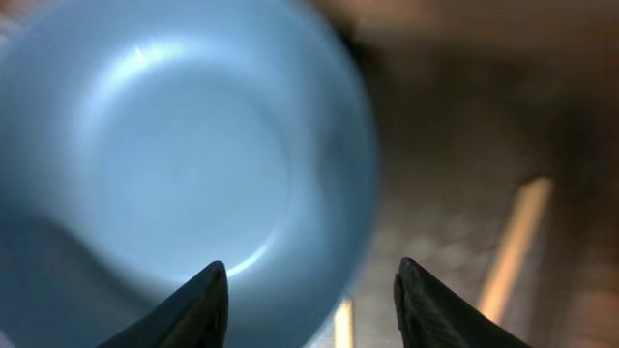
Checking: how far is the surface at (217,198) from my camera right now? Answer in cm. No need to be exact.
The depth is 19 centimetres.
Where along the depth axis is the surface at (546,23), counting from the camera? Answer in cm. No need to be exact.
Depth: 17 centimetres.
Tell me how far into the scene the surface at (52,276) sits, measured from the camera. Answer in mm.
The surface at (52,276) sits about 171 millimetres away.
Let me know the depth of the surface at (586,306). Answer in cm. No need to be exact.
Roughly 16 centimetres from the viewpoint.
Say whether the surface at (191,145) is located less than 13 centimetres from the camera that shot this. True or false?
false
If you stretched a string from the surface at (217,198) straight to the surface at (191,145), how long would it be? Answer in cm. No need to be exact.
It comes to 4 centimetres.
